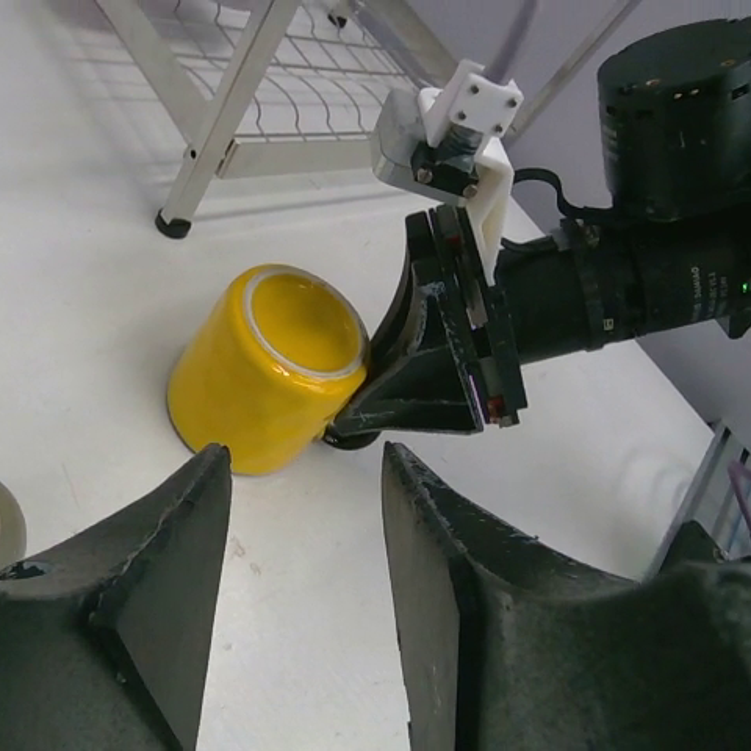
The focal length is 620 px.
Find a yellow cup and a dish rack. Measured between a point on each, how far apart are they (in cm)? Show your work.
Yellow cup: pixel (271, 366), depth ≈ 28.3 cm
Dish rack: pixel (274, 89), depth ≈ 57.7 cm
Difference in the image plane ≈ 26.9 cm
Depth difference = 57.7 - 28.3 = 29.4 cm
Distance = √(difference in the image plane² + depth difference²) = √(26.9² + 29.4²) = 39.8 cm
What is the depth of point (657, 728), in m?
0.039
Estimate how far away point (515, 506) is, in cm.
44.2
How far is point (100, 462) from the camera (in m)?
0.308
